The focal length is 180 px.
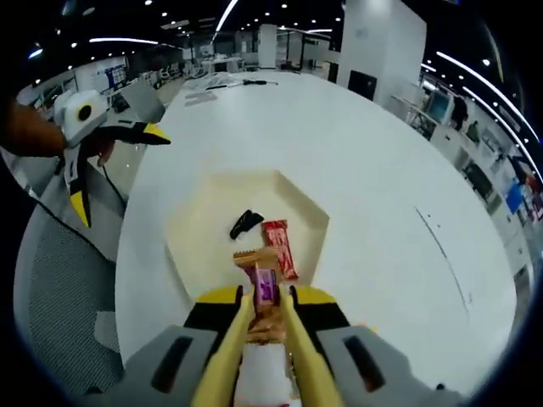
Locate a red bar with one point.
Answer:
(280, 248)

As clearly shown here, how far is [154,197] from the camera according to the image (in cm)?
28.6

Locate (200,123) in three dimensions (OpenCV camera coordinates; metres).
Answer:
(-0.209, -0.264, 0.481)

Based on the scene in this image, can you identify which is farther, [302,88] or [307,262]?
[302,88]

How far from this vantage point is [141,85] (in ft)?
3.066

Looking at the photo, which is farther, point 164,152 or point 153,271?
point 164,152

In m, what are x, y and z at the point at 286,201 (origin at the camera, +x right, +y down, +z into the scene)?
(0.028, -0.011, 0.275)

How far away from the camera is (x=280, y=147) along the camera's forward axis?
390 millimetres

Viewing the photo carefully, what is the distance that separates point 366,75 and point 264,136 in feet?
8.346

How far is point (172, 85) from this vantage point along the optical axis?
13.700ft

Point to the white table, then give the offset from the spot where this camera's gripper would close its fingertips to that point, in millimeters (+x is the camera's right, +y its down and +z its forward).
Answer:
(356, 170), offset (185, -141, 228)

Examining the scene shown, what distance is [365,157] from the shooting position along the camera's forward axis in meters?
0.393

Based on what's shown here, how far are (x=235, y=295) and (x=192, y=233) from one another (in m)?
0.172

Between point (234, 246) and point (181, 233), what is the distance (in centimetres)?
7.8

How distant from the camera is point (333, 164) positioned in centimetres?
36.0

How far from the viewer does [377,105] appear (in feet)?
2.685

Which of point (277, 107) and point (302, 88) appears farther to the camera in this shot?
point (302, 88)

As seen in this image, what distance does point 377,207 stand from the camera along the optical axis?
0.288m

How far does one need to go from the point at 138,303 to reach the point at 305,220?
26.7 centimetres

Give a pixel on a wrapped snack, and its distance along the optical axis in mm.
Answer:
(264, 288), 132 mm

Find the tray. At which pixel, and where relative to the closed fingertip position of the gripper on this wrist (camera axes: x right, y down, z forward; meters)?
(197, 222), offset (-0.115, -0.035, 0.119)
